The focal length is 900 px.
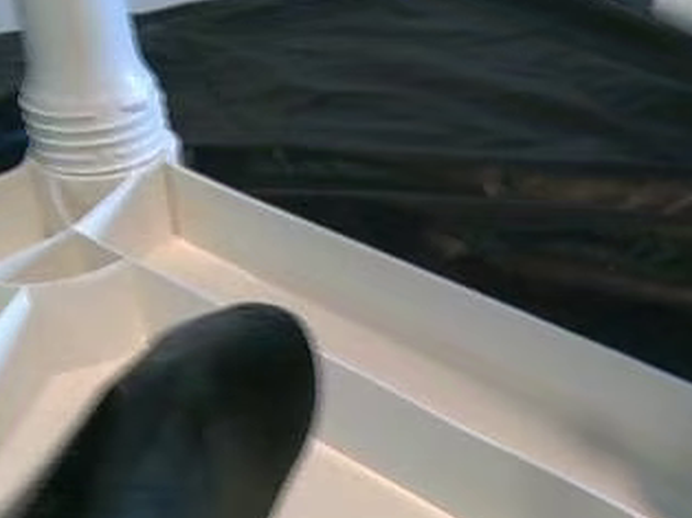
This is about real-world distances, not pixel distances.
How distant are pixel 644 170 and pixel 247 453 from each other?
1.112 ft

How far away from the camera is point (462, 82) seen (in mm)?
466

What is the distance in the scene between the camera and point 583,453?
0.240 metres

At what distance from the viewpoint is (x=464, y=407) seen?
0.847 feet

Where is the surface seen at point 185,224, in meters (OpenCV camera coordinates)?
(-0.055, -0.012, 0.330)

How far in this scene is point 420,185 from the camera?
1.259 feet

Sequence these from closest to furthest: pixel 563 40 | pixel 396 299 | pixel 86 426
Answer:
pixel 86 426, pixel 396 299, pixel 563 40

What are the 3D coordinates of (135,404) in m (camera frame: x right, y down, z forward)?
(-0.017, 0.012, 0.077)

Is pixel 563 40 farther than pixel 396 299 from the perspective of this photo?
Yes

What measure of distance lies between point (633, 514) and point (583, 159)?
235 millimetres

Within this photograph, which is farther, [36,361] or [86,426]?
[36,361]

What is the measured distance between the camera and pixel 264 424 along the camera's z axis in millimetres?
89

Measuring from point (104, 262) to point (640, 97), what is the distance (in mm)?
294

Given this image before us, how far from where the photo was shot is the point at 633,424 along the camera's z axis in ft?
0.752

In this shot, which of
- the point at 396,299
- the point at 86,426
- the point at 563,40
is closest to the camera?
the point at 86,426

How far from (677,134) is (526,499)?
0.272 meters

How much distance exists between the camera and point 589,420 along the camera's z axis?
9.39 inches

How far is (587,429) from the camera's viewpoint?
0.240 meters

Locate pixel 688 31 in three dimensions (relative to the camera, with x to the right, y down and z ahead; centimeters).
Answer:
(21.0, -14.1, 53.3)

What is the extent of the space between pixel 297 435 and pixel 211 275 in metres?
0.224

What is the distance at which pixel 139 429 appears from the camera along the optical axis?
0.074m

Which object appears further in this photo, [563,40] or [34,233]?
[563,40]

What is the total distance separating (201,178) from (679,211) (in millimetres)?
194
